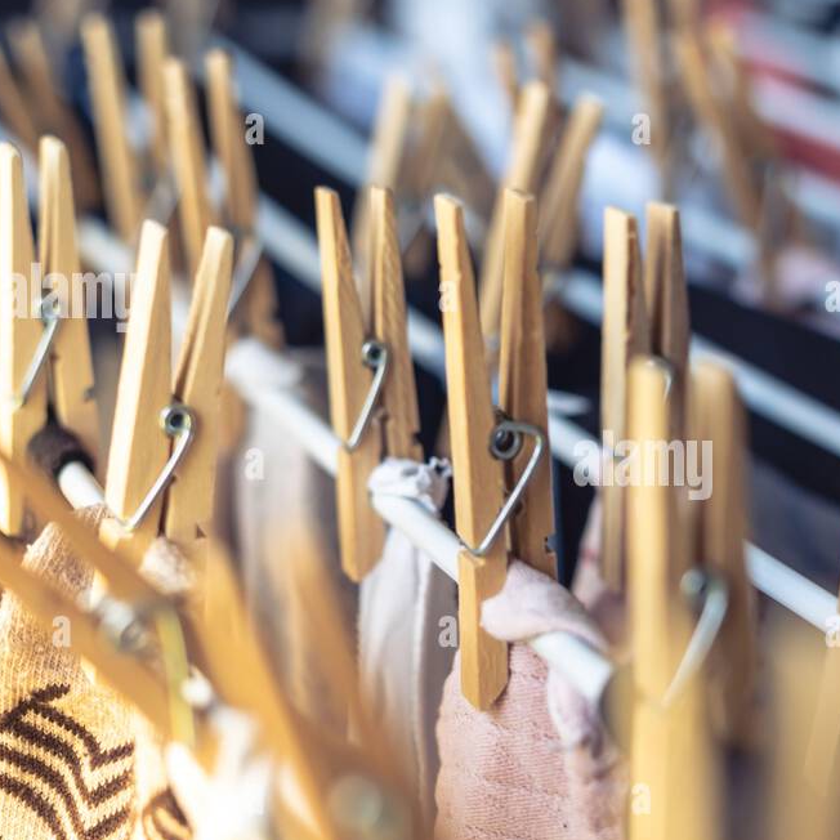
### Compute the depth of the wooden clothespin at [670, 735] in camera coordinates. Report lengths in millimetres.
Maybe 301 mm.

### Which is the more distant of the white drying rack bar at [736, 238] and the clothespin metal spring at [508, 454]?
The white drying rack bar lies farther out.

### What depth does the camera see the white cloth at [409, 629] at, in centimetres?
Looks like 35.4 cm.

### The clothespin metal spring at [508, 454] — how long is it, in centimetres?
About 1.9 cm.

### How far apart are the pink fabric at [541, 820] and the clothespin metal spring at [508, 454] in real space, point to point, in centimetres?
~5.0 cm

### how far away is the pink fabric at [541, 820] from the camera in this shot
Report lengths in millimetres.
329 mm from the camera.

